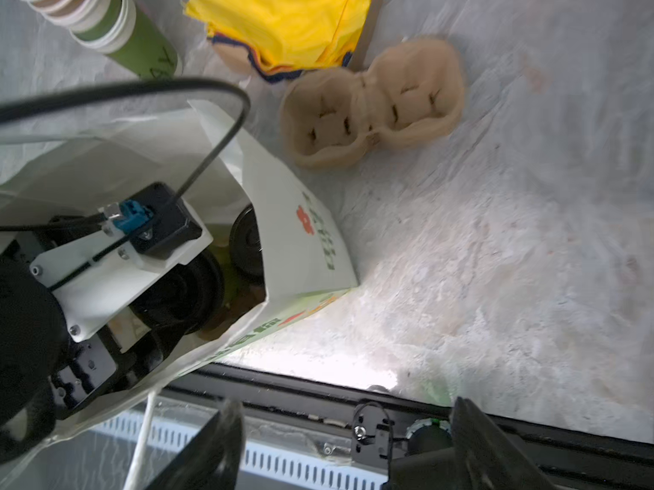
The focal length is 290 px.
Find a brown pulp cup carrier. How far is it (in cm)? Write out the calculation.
Pixel: (396, 104)
Endpoints: (281, 132), (462, 77)
Apparent size = √((462 - 281)² + (132 - 77)²) = 189 px
Real size ≈ 21.9 cm
Depth = focal length × real size / apparent size = 290 × 21.9 / 189 = 33.6 cm
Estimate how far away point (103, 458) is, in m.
0.441
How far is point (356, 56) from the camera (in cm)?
40.6
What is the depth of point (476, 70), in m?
0.384
